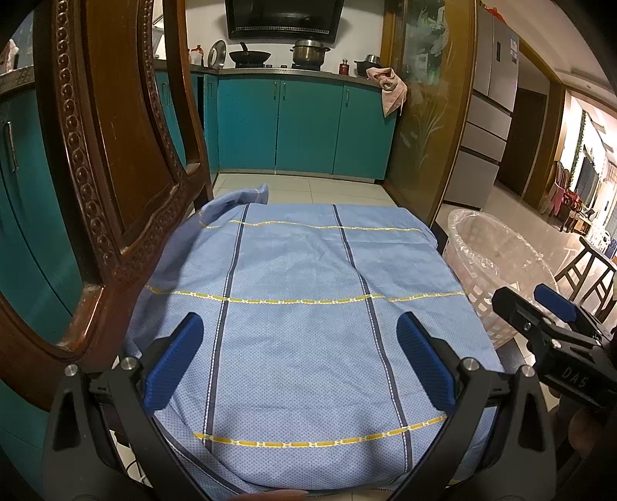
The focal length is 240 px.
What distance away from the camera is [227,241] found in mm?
350

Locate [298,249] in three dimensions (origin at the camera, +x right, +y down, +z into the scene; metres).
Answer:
(0.000, 0.001, 0.344)

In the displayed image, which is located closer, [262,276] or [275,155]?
[262,276]

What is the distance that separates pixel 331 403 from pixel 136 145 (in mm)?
307

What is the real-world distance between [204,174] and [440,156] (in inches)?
45.28

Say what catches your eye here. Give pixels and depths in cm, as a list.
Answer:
- cloth (300,269): 31.1 cm

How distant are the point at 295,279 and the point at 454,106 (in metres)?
1.176

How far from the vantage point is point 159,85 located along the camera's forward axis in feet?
1.988

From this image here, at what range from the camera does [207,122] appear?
1.159 metres

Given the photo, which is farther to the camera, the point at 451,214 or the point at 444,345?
the point at 451,214

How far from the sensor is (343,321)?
0.249 meters

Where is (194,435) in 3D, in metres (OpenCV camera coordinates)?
(-0.082, 0.148, 0.130)

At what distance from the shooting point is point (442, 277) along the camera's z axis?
30.1 centimetres

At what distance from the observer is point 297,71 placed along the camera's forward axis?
1.217m

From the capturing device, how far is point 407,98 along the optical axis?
1269 mm

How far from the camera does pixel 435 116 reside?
998mm

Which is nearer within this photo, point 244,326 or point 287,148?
point 244,326

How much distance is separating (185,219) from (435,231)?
4.464 feet
